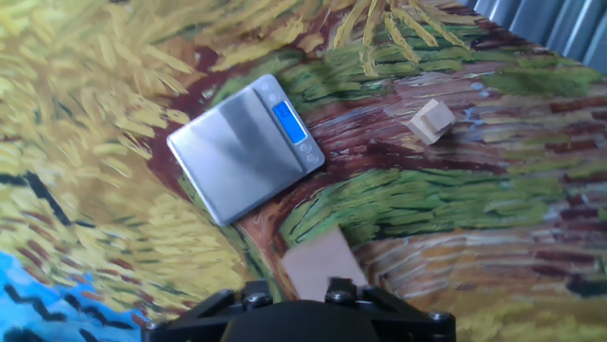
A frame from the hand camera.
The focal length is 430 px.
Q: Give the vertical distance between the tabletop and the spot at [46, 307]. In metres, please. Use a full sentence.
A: Relative to the tabletop, the height of the spot at [46, 307] is 0.000 metres.
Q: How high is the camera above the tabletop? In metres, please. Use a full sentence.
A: The lens's height over the tabletop is 0.428 metres.
